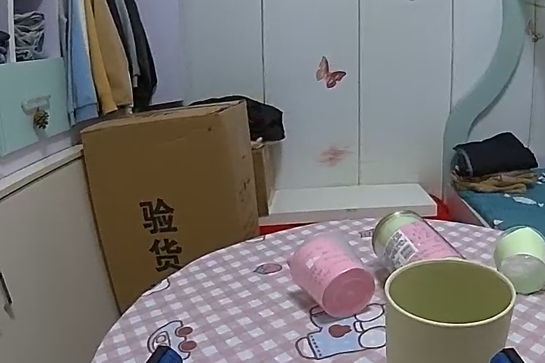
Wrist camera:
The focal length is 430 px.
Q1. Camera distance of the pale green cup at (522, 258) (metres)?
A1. 0.406

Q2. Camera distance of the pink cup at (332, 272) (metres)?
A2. 0.385

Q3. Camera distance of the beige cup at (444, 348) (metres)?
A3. 0.220

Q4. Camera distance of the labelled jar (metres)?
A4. 0.411

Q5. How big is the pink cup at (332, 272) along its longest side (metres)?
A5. 0.085

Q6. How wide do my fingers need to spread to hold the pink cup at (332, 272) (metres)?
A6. 0.056

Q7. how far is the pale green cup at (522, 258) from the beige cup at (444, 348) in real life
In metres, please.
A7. 0.229

